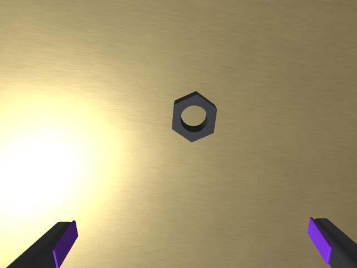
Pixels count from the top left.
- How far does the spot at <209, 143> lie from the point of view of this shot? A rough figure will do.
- 262 mm
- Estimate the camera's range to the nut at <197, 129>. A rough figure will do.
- 243 mm
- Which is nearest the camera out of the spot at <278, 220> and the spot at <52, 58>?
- The spot at <52, 58>
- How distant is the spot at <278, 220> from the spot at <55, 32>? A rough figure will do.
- 291 mm
